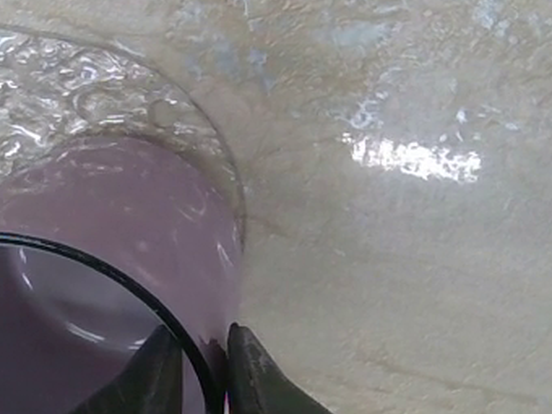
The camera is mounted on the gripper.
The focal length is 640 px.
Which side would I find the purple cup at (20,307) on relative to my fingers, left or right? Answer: left
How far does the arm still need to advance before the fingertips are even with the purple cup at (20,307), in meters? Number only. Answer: 0.040
